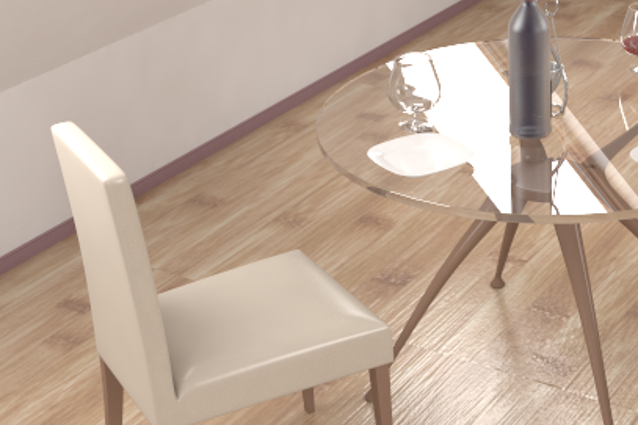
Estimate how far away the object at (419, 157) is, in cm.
334.5
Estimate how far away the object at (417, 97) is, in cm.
353.0
